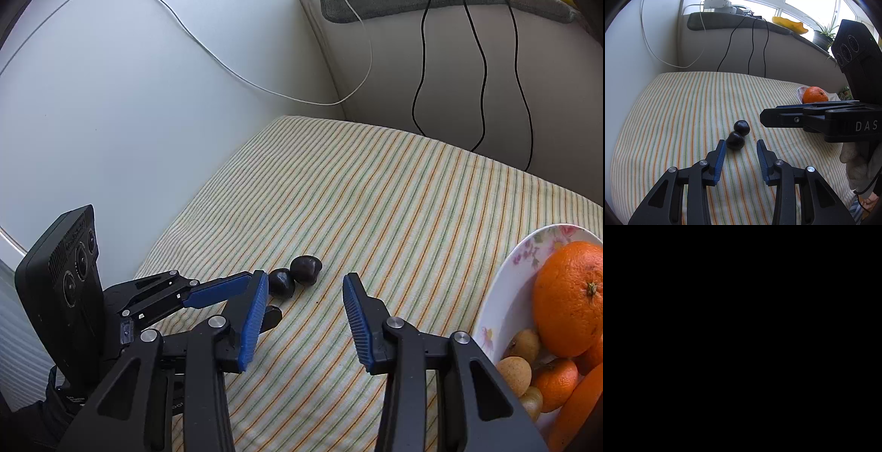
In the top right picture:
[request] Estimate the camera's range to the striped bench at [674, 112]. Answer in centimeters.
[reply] roughly 16.0 centimeters
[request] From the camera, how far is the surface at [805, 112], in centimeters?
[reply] roughly 8.0 centimeters
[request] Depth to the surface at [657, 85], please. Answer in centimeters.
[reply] roughly 19.7 centimeters
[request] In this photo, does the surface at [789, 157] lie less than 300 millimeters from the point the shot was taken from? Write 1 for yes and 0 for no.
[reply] 1
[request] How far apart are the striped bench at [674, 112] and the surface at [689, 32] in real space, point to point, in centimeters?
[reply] roughly 35.4 centimeters
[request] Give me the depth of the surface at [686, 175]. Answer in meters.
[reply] roughly 0.061 meters
